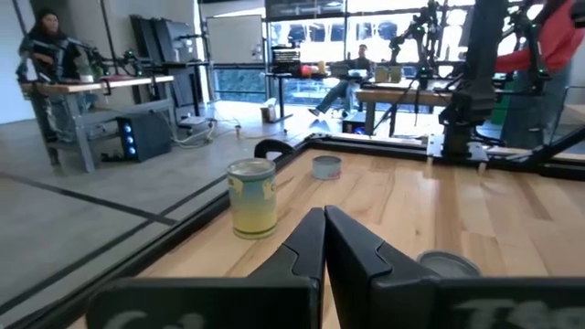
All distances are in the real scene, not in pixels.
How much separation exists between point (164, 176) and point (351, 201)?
105.51 inches

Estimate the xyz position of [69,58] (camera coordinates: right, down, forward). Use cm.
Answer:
(-226.8, -109.9, 293.4)

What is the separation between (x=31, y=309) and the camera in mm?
1340

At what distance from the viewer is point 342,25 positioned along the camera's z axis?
167.82 inches

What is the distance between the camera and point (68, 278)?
5.001 ft

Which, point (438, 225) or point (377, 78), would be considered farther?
point (377, 78)

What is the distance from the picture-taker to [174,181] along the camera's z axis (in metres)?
2.739

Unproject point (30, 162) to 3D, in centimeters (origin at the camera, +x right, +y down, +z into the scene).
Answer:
(-294.7, -6.2, 326.1)

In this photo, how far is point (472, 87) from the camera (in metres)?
0.616

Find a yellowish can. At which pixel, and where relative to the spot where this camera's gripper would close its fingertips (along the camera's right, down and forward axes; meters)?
(251, 197), offset (-0.069, 0.021, 0.290)

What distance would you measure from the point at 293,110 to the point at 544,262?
15.861ft

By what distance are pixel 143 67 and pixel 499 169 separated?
3.823 meters

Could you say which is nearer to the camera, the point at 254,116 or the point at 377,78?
the point at 377,78

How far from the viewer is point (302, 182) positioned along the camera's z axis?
0.605 meters

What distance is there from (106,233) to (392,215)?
203.7 cm

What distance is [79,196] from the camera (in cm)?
244.7

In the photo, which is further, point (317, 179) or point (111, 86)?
point (111, 86)

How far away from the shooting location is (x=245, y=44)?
5.024 m
